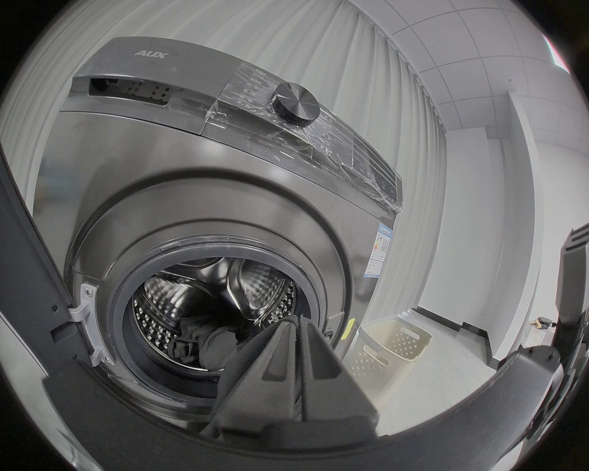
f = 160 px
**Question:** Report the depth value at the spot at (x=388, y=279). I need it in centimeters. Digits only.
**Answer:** 113.9

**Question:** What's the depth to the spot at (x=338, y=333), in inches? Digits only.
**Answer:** 11.6

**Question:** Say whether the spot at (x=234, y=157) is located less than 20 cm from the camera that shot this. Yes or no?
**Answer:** yes

